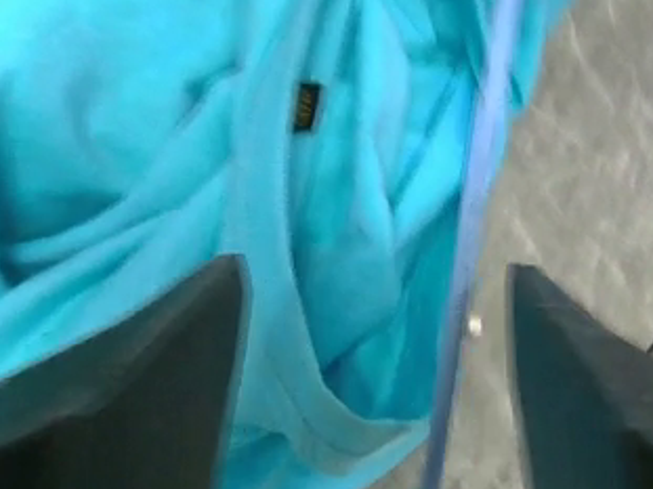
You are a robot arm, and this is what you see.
<question>From the camera, how far is the spot at pixel [261, 282]?
(a) 6.5 centimetres
(b) 3.5 centimetres
(c) 12.0 centimetres
(d) 22.1 centimetres</question>
<answer>(d)</answer>
<question>Please verify whether the lens is less than 20 centimetres from the t-shirt near [57, 156].
(a) Yes
(b) No</question>
<answer>(b)</answer>
<question>Tell me the distance from the camera to the spot at pixel [347, 305].
(a) 24.3 centimetres
(b) 38.4 centimetres</question>
<answer>(a)</answer>
<question>Find the depth of the spot at pixel [582, 108].
(a) 82.3 centimetres
(b) 40.5 centimetres
(c) 19.9 centimetres
(d) 167.3 centimetres</question>
<answer>(b)</answer>
<question>Can you tell how far the spot at pixel [515, 194] is from the camera?
(a) 60.1 centimetres
(b) 23.3 centimetres
(c) 96.5 centimetres
(d) 37.4 centimetres</question>
<answer>(d)</answer>
<question>How far is the spot at pixel [9, 334] from where the picture was taken?
(a) 24.1 centimetres
(b) 36.0 centimetres</question>
<answer>(a)</answer>
<question>What is the distance between the camera and the spot at pixel [389, 271]?
(a) 6.9 centimetres
(b) 43.4 centimetres
(c) 23.5 centimetres
(d) 12.7 centimetres</question>
<answer>(c)</answer>
